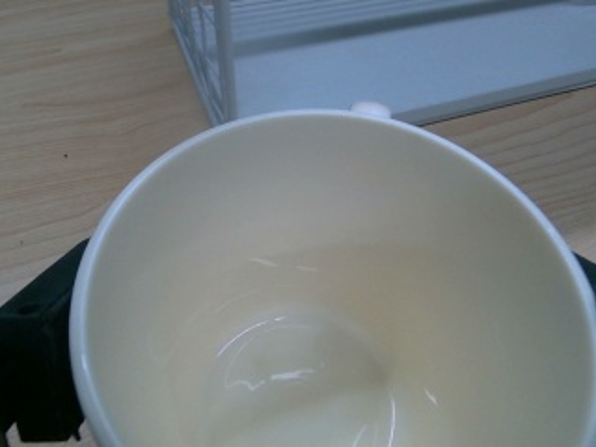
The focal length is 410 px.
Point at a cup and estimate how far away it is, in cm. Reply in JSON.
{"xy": [341, 308], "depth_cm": 11.9}
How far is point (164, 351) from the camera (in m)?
0.091
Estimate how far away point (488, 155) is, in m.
0.216
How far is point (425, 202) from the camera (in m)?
0.091
